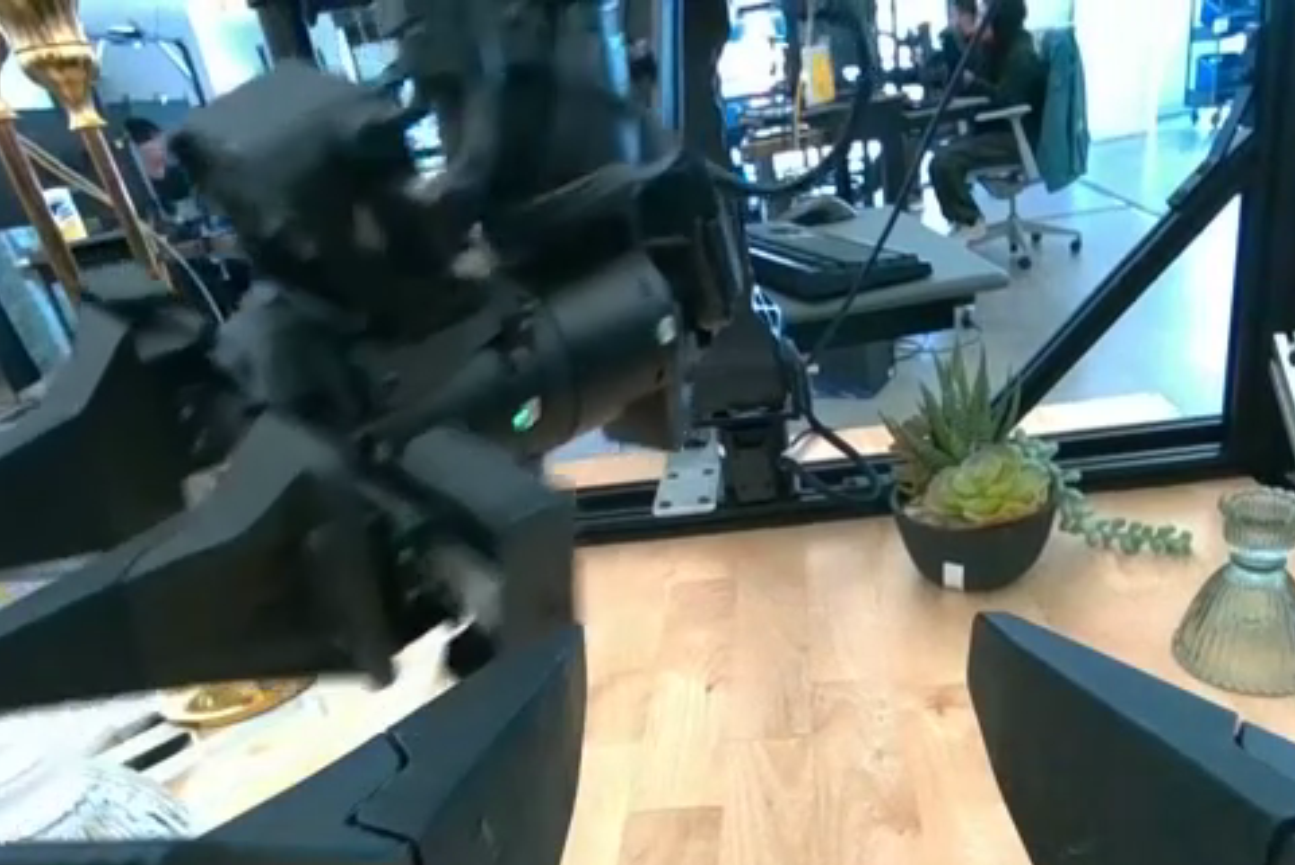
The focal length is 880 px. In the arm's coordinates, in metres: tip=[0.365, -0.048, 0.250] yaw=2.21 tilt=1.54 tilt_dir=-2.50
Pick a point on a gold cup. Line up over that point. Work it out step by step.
Gold cup: at (65, 68)
Where the gripper would land: below the image
Error right in the image ~ -0.213 m
Error up in the image ~ 0.237 m
Image right, in the arm's axes = (cos(yaw), sin(yaw)) = (cos(2.21), sin(2.21)) = (-0.597, 0.803)
Image up, in the arm's axes = (-sin(yaw), cos(yaw)) = (-0.803, -0.597)
Move = error right * image right + error up * image up = -0.213 * (-0.597, 0.803) + 0.237 * (-0.803, -0.597) = (-0.063, -0.313) m
New position = tip + move = (0.365, -0.048) + (-0.063, -0.313) = (0.302, -0.361) m
Distance to move = sqrt((-0.063)**2 + (-0.313)**2) = 0.319 m
Lined up before moving (within 0.02 m)? 0.319 >= 0.02, so no
